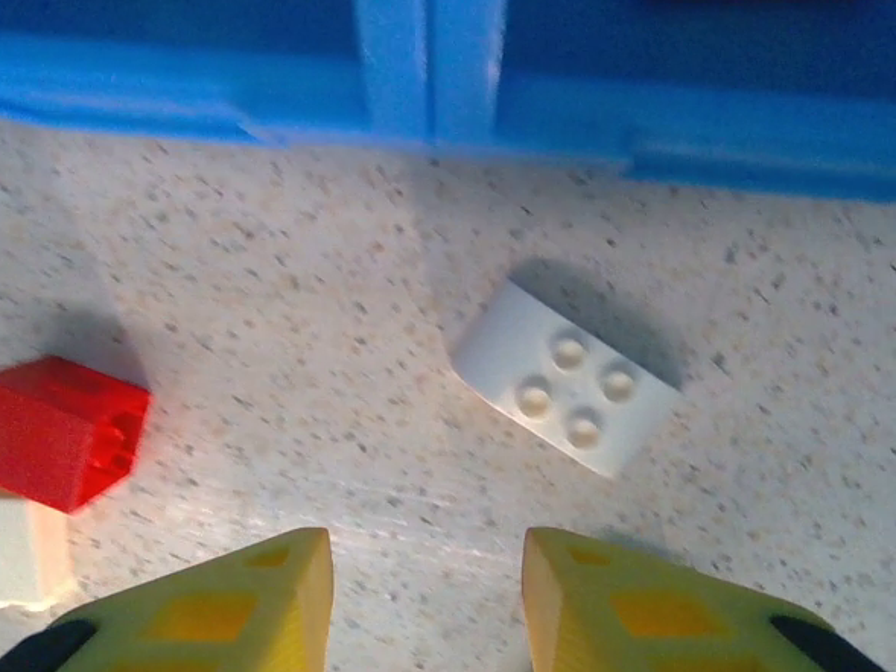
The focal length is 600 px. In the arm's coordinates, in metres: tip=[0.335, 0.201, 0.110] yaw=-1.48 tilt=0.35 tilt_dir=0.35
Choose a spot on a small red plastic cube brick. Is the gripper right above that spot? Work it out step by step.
Small red plastic cube brick: pixel (55, 431)
Spot straight below the gripper: (453, 409)
Error right in the image ≈ -0.113 m
Error up in the image ≈ 0.000 m
Image right, in the arm's axes = (cos(yaw), sin(yaw)) = (cos(-1.48), sin(-1.48)) = (0.091, -0.996)
Image up, in the arm's axes = (-sin(yaw), cos(yaw)) = (0.996, 0.091)
Move = error right * image right + error up * image up = -0.113 * (0.091, -0.996) + 0.000 * (0.996, 0.091) = (-0.010, 0.113) m
Goal = tip + move = (0.335, 0.201) + (-0.010, 0.113) = (0.325, 0.314) m
Length of the move = sqrt((-0.010)^2 + 0.113^2) = 0.113 m
Lined up (within 0.02 m)? 0.113 >= 0.02, so no
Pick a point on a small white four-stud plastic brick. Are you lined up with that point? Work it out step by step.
Small white four-stud plastic brick: pixel (568, 379)
Spot straight below the gripper: (453, 409)
Error right in the image ≈ 0.032 m
Error up in the image ≈ 0.014 m
Image right, in the arm's axes = (cos(yaw), sin(yaw)) = (cos(-1.48), sin(-1.48)) = (0.091, -0.996)
Image up, in the arm's axes = (-sin(yaw), cos(yaw)) = (0.996, 0.091)
Move = error right * image right + error up * image up = 0.032 * (0.091, -0.996) + 0.014 * (0.996, 0.091) = (0.017, -0.031) m
Goal = tip + move = (0.335, 0.201) + (0.017, -0.031) = (0.352, 0.170) m
Length of the move = sqrt(0.017^2 + (-0.031)^2) = 0.035 m
Lined up (within 0.02 m)? 0.035 >= 0.02, so no
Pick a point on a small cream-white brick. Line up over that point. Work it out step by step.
Small cream-white brick: pixel (5, 551)
Spot straight below the gripper: (453, 409)
Error right in the image ≈ -0.150 m
Error up in the image ≈ -0.048 m
Image right, in the arm's axes = (cos(yaw), sin(yaw)) = (cos(-1.48), sin(-1.48)) = (0.091, -0.996)
Image up, in the arm's axes = (-sin(yaw), cos(yaw)) = (0.996, 0.091)
Move = error right * image right + error up * image up = -0.150 * (0.091, -0.996) + (-0.048) * (0.996, 0.091) = (-0.061, 0.145) m
Goal = tip + move = (0.335, 0.201) + (-0.061, 0.145) = (0.274, 0.346) m
Length of the move = sqrt((-0.061)^2 + 0.145^2) = 0.157 m
Lined up already (within 0.02 m)? 0.157 >= 0.02, so no
